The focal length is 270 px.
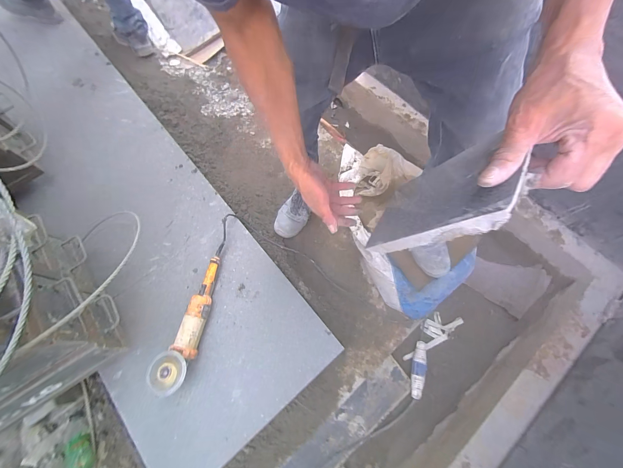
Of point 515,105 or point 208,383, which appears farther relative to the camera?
point 208,383

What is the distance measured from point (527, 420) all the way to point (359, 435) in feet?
1.763

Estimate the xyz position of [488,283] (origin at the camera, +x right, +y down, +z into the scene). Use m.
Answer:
(0.808, 0.228, 1.232)

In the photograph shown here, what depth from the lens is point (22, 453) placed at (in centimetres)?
76.5

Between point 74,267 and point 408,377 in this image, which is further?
point 408,377

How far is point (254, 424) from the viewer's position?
760mm

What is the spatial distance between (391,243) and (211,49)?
1.750 meters

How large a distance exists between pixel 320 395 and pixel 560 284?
107.3cm

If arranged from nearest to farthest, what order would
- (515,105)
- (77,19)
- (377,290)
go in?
(515,105) → (377,290) → (77,19)

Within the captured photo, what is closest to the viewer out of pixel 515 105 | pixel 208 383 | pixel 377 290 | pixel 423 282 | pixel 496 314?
pixel 515 105

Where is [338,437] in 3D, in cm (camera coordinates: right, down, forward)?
(9.7, 73.2, 97.1)

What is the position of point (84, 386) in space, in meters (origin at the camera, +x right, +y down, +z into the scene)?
(-0.707, 0.475, 0.841)

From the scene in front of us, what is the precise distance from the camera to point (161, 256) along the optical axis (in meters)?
0.946

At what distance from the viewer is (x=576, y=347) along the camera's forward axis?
917mm

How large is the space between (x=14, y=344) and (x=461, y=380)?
1.290 metres

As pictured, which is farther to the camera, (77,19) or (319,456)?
(77,19)

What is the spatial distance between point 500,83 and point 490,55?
0.150 feet

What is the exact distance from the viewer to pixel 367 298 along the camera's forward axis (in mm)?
1008

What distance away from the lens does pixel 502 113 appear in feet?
1.446

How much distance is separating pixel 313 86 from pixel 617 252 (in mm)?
1263

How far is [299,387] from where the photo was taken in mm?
805

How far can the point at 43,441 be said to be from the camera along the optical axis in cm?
78.3

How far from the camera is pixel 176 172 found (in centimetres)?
110.6
